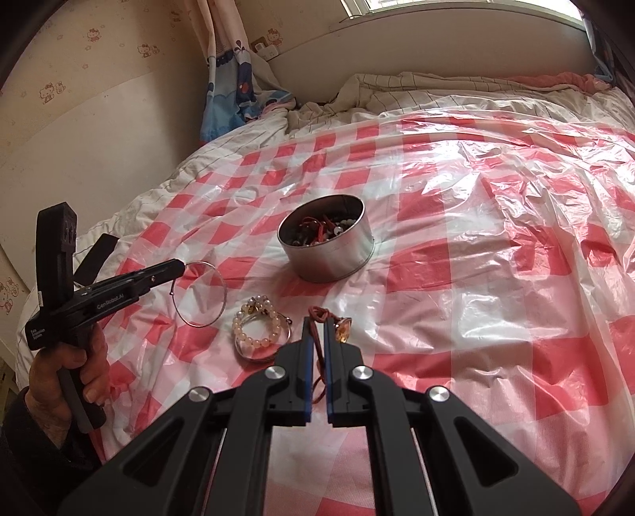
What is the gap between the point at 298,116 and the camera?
828 millimetres

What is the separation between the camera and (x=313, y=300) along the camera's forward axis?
0.230m

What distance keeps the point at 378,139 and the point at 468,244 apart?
362 mm

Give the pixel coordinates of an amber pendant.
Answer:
(342, 329)

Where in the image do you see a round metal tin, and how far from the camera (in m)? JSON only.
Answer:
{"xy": [329, 254], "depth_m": 0.226}

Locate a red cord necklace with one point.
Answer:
(319,315)

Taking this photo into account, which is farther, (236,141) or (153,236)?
(236,141)

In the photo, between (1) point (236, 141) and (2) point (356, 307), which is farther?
(1) point (236, 141)

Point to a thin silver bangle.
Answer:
(202, 293)

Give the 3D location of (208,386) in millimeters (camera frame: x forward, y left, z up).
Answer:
(180, 98, -106)

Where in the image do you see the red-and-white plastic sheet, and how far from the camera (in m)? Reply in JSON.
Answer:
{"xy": [496, 238], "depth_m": 0.166}

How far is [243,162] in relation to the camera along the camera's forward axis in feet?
2.094

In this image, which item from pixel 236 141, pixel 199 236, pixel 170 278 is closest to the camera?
pixel 170 278

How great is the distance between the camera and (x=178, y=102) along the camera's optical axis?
780mm

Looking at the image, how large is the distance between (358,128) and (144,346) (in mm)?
608

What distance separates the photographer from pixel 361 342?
173 millimetres

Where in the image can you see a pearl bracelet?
(258,325)

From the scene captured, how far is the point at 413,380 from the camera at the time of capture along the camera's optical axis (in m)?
0.136

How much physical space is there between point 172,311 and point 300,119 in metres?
0.825

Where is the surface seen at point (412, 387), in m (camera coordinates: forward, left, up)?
(0.133, -0.059, -0.077)

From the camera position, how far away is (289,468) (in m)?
0.110

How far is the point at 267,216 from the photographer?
1.311ft

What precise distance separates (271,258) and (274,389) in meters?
0.235
